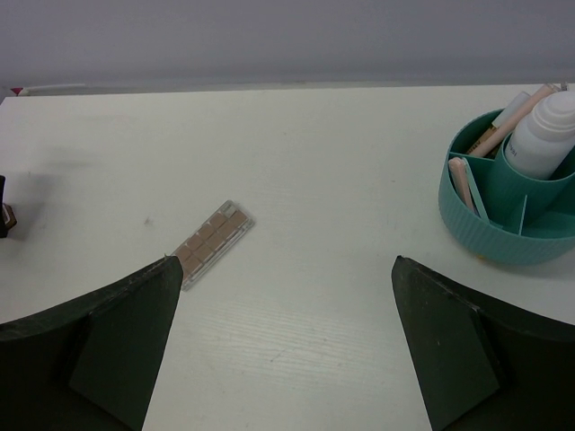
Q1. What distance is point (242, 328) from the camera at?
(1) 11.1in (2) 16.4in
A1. 2

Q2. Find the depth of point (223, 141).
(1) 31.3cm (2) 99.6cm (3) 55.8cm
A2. 3

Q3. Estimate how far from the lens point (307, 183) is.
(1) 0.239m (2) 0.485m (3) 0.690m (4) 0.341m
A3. 2

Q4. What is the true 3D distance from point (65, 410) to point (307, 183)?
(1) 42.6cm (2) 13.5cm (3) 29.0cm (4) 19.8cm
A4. 1

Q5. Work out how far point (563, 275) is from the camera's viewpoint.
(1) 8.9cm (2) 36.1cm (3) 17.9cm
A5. 2

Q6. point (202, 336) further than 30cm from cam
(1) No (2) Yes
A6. 2

